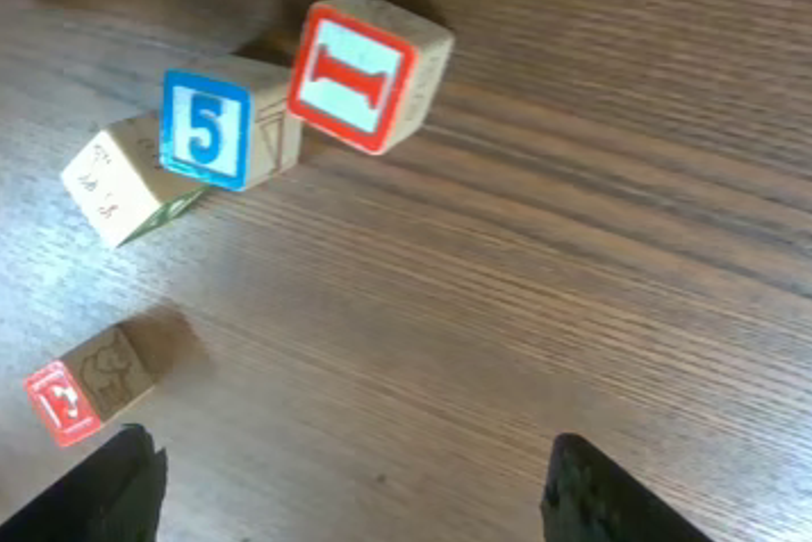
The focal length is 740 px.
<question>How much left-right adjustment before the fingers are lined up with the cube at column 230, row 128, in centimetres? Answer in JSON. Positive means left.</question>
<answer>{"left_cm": 3}</answer>
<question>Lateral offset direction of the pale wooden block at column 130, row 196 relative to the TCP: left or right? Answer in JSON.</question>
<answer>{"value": "left"}</answer>
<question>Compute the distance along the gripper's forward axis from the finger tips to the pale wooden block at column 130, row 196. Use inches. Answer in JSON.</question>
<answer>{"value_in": 5}</answer>
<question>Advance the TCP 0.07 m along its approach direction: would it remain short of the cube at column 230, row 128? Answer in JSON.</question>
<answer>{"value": true}</answer>
